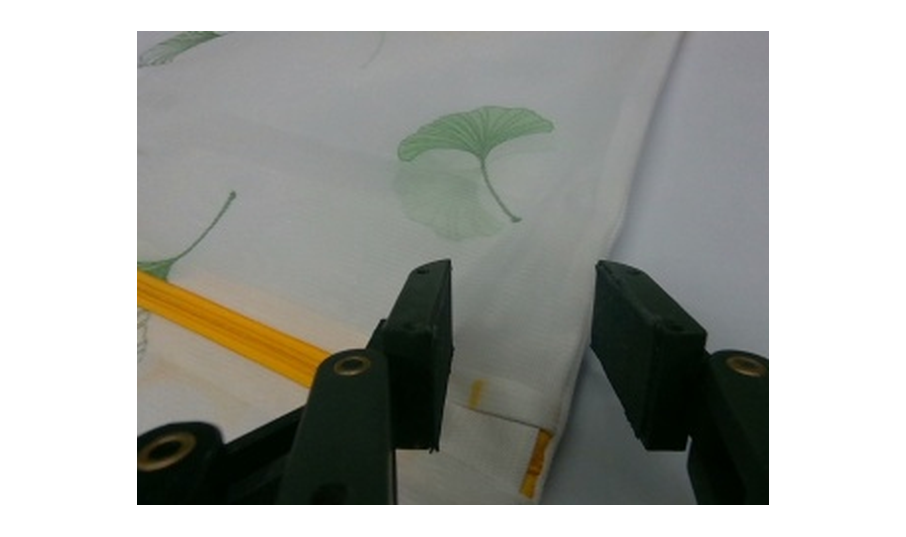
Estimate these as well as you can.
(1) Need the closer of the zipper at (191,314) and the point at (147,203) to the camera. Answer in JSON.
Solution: {"estimate": "zipper at (191,314)"}
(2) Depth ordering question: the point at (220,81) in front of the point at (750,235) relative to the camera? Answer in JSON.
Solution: {"estimate": false}
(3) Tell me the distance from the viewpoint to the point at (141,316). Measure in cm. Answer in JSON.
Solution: {"estimate_cm": 14.1}
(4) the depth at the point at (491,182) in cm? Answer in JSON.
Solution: {"estimate_cm": 14.9}
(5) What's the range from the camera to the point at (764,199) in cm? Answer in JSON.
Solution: {"estimate_cm": 12.9}
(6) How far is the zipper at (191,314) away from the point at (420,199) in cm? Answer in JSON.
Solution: {"estimate_cm": 8.0}
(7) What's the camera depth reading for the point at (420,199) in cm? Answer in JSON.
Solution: {"estimate_cm": 14.9}
